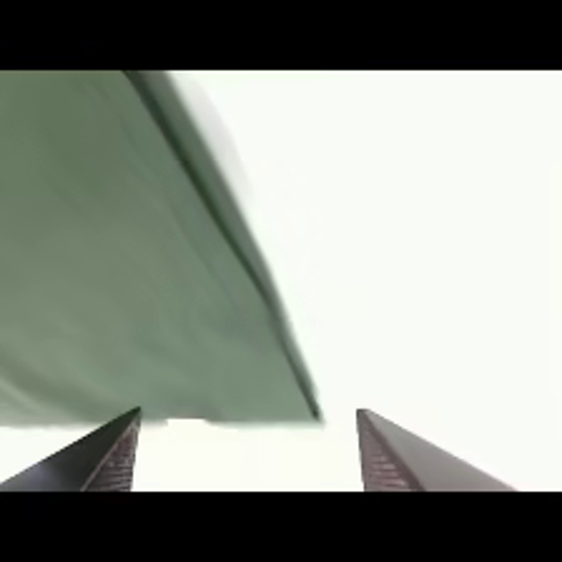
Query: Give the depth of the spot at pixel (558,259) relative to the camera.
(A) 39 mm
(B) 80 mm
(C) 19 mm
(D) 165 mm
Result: D
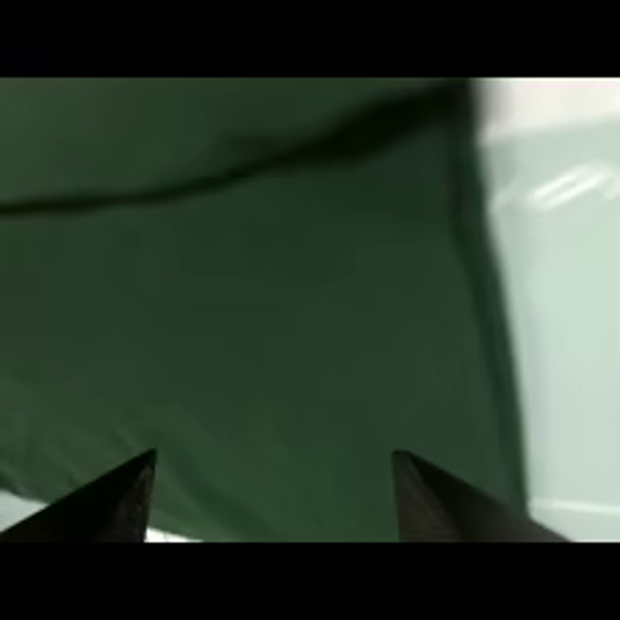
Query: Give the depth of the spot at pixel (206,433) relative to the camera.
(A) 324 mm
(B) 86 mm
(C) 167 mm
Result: A
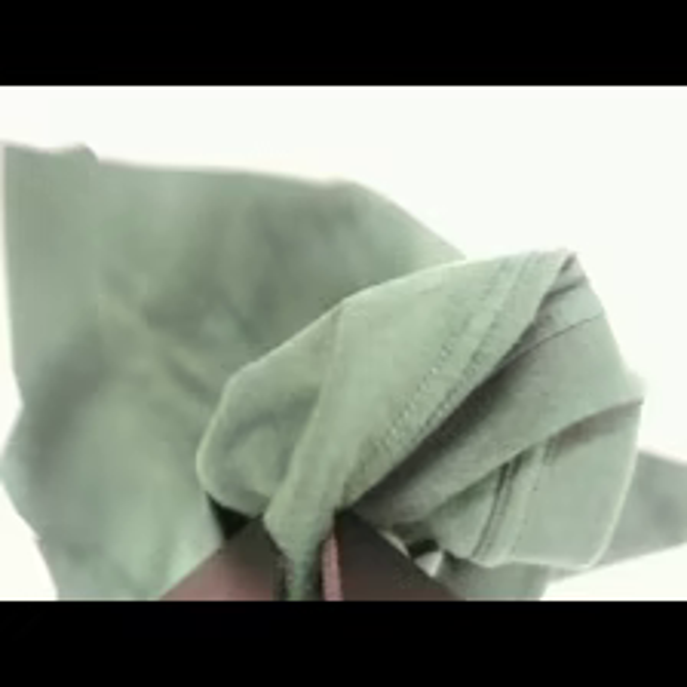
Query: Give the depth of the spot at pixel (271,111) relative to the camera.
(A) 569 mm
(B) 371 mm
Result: B
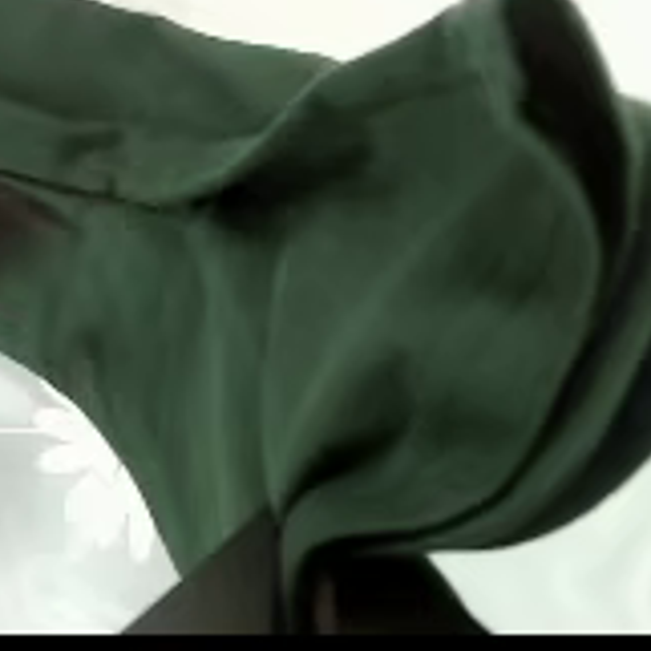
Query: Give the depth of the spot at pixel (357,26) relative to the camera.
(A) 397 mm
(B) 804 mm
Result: A
